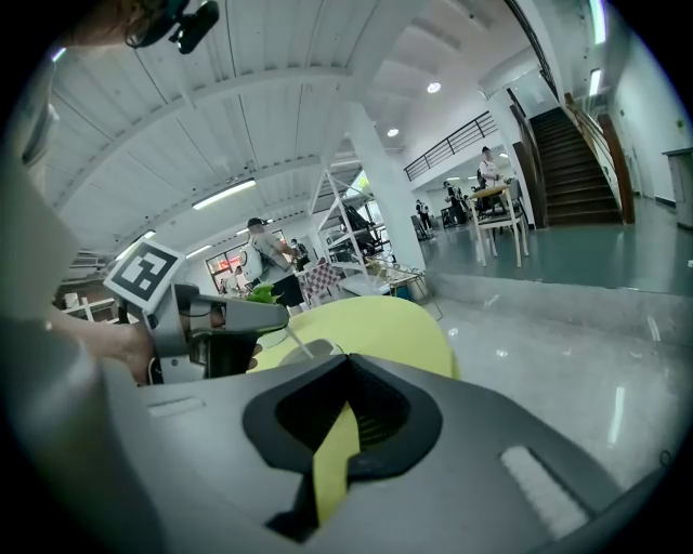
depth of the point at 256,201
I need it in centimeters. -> Roughly 370.0cm from the viewpoint.
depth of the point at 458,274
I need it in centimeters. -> Roughly 142.6cm from the viewpoint.
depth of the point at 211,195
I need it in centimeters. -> Roughly 209.0cm from the viewpoint.
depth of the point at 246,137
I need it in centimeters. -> Roughly 164.9cm from the viewpoint.
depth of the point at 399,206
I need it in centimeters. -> Roughly 170.7cm from the viewpoint.
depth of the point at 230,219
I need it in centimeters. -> Roughly 388.4cm from the viewpoint.
